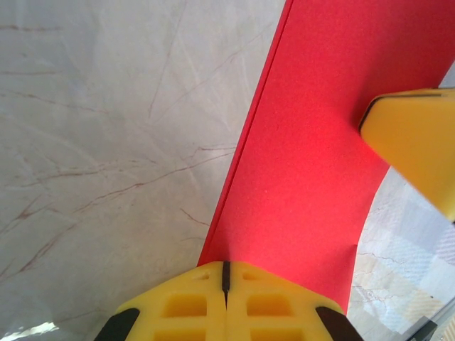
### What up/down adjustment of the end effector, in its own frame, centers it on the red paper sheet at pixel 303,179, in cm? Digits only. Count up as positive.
2.6

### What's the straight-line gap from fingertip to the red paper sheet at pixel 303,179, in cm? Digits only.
4.3

